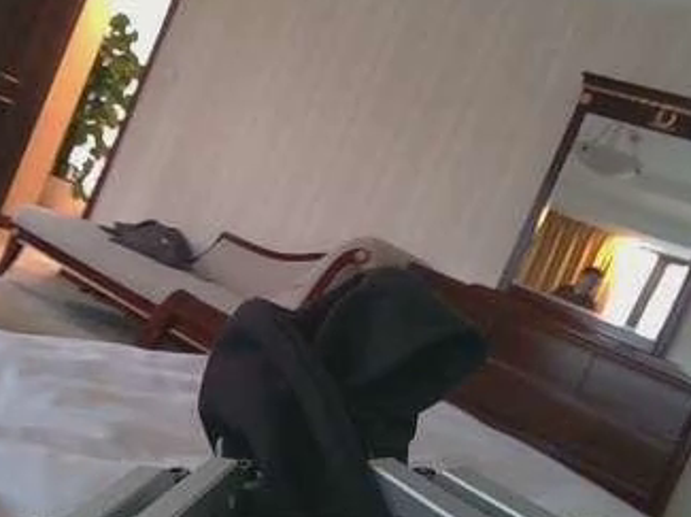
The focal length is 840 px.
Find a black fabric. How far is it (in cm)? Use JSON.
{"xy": [152, 237], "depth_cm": 422.7}
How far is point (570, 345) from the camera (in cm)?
299.1
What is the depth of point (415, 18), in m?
4.026
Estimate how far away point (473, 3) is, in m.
3.889
